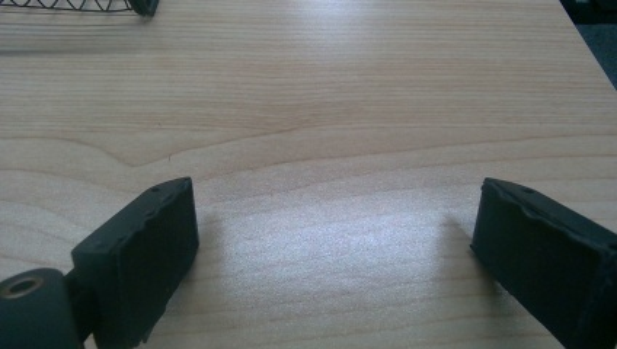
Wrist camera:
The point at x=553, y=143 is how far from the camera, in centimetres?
13.5 cm

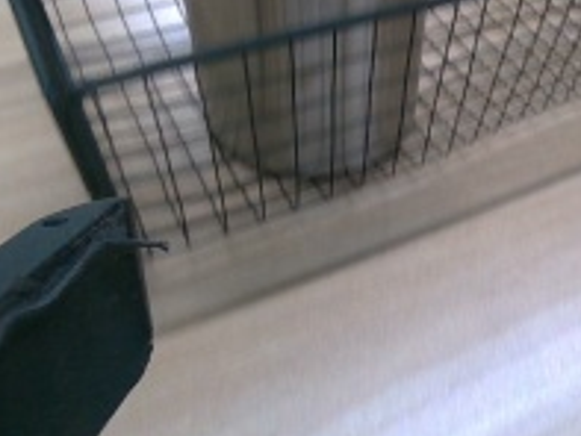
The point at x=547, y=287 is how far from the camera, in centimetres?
21.4 cm

